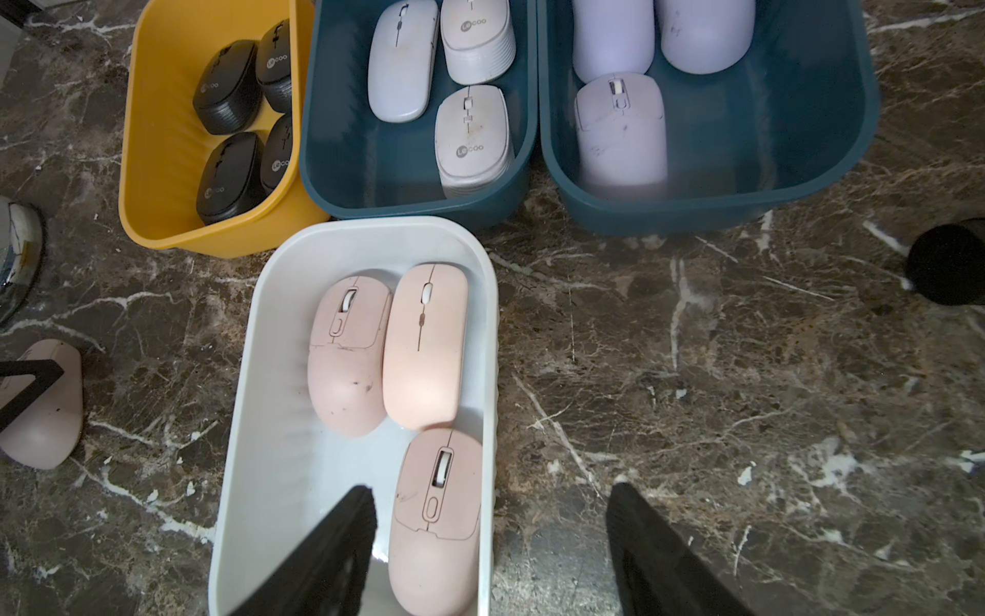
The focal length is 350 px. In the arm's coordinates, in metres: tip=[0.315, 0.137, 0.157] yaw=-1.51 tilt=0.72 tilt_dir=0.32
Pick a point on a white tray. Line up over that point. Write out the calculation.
White tray: pixel (292, 465)
Spot straight below the gripper: (540, 438)
Gap right in the picture: about -0.176 m
Gap up in the picture: about -0.020 m
Picture right, in the arm's axes = (cos(yaw), sin(yaw)) = (cos(-1.51), sin(-1.51)) = (0.061, -0.998)
Picture up, in the arm's axes = (-sin(yaw), cos(yaw)) = (0.998, 0.061)
Move = gap right * picture right + gap up * picture up = -0.176 * (0.061, -0.998) + (-0.020) * (0.998, 0.061) = (-0.031, 0.174) m
Target = tip + move = (0.315, 0.137) + (-0.031, 0.174) = (0.284, 0.311) m
Length of the move = sqrt((-0.031)^2 + 0.174^2) = 0.177 m
Already lined up (within 0.02 m)? 0.177 >= 0.02, so no
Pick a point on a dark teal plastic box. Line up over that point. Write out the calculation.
Dark teal plastic box: pixel (771, 124)
Spot straight below the gripper: (540, 438)
Gap right in the picture: about 0.161 m
Gap up in the picture: about 0.192 m
Picture right, in the arm's axes = (cos(yaw), sin(yaw)) = (cos(-1.51), sin(-1.51)) = (0.061, -0.998)
Picture up, in the arm's axes = (-sin(yaw), cos(yaw)) = (0.998, 0.061)
Move = gap right * picture right + gap up * picture up = 0.161 * (0.061, -0.998) + 0.192 * (0.998, 0.061) = (0.201, -0.149) m
Target = tip + move = (0.315, 0.137) + (0.201, -0.149) = (0.516, -0.012) m
Length of the move = sqrt(0.201^2 + (-0.149)^2) = 0.250 m
Already lined up (within 0.02 m)? 0.250 >= 0.02, so no
